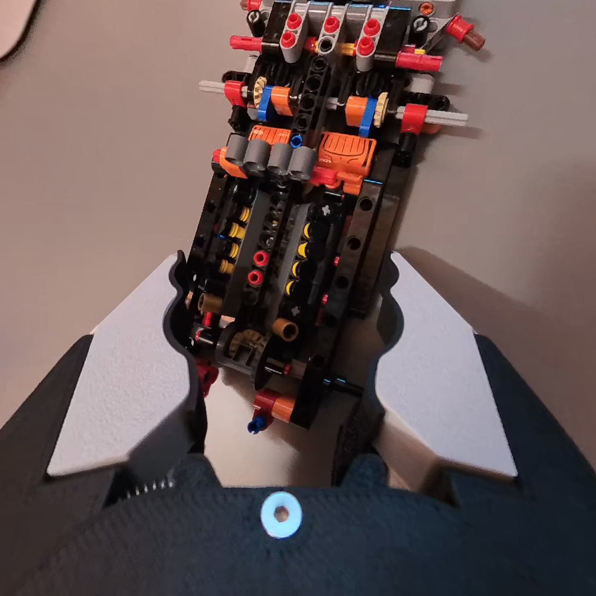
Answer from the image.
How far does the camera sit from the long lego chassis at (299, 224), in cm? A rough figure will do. 14
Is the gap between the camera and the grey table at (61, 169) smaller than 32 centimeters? Yep.
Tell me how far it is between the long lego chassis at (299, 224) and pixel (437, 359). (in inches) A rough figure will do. 3
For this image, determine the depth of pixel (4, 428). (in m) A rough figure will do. 0.06
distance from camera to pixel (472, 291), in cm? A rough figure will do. 14
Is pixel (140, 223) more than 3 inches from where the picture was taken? Yep.
